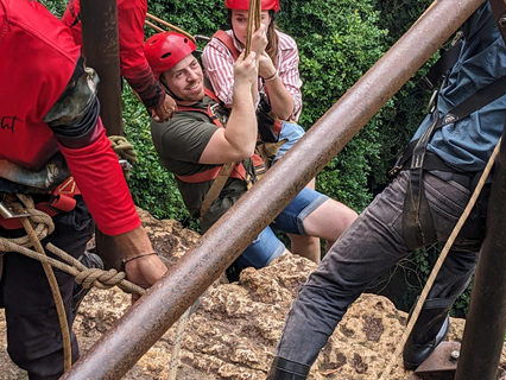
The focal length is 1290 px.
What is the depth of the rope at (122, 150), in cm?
394.8
